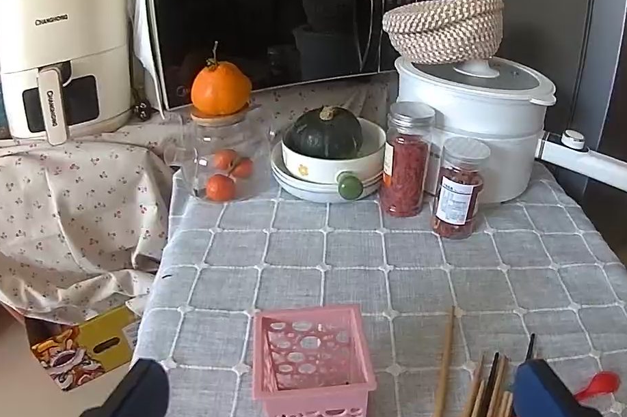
From the image, the width of the squash at (329,132) is estimated at 4.1 in.
The straight-line distance between the pink basket at (295,376) and the wooden chopstick at (450,321) is 6.7 in.
The squash at (329,132) sits 21.7 in from the camera.
The range from the camera to the pink basket at (295,376) is 13.4 in.
